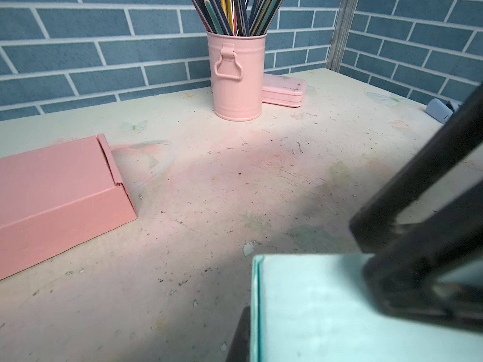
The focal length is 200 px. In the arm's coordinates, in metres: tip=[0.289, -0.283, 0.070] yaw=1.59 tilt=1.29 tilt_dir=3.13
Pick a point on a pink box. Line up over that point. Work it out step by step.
Pink box: at (53, 198)
Spot straight below the gripper: (256, 315)
Error right in the picture ≈ -0.165 m
Error up in the picture ≈ 0.091 m
Picture right, in the arm's axes = (cos(yaw), sin(yaw)) = (cos(1.59), sin(1.59)) = (-0.019, 1.000)
Picture up, in the arm's axes = (-sin(yaw), cos(yaw)) = (-1.000, -0.019)
Move = error right × picture right + error up × picture up = -0.165 × (-0.019, 1.000) + 0.091 × (-1.000, -0.019) = (-0.088, -0.167) m
Goal = tip + move = (0.289, -0.283) + (-0.088, -0.167) = (0.201, -0.450) m
Length of the move = √((-0.088)² + (-0.167)²) = 0.189 m
Lined up before moving (within 0.02 m)? 0.189 ≥ 0.02, so no
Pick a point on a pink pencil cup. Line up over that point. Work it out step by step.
Pink pencil cup: at (237, 53)
Spot straight below the gripper: (256, 315)
Error right in the picture ≈ -0.030 m
Error up in the picture ≈ 0.322 m
Picture right, in the arm's axes = (cos(yaw), sin(yaw)) = (cos(1.59), sin(1.59)) = (-0.019, 1.000)
Picture up, in the arm's axes = (-sin(yaw), cos(yaw)) = (-1.000, -0.019)
Move = error right × picture right + error up × picture up = -0.030 × (-0.019, 1.000) + 0.322 × (-1.000, -0.019) = (-0.321, -0.036) m
Goal = tip + move = (0.289, -0.283) + (-0.321, -0.036) = (-0.032, -0.319) m
Length of the move = √((-0.321)² + (-0.036)²) = 0.323 m
Lined up before moving (within 0.02 m)? 0.323 ≥ 0.02, so no
